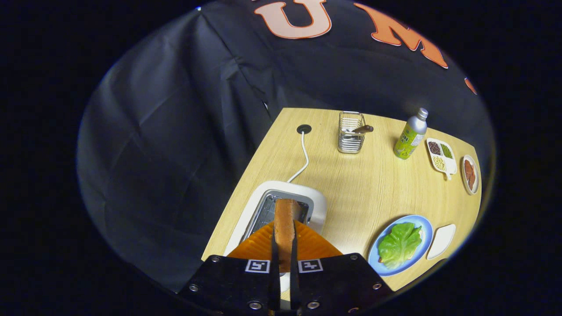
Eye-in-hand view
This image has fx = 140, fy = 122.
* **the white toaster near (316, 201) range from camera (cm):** 19.9
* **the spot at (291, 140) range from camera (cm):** 51.8
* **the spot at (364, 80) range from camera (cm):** 44.3
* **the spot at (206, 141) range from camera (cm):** 67.8
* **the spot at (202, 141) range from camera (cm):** 65.7
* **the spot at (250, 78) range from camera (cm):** 67.2
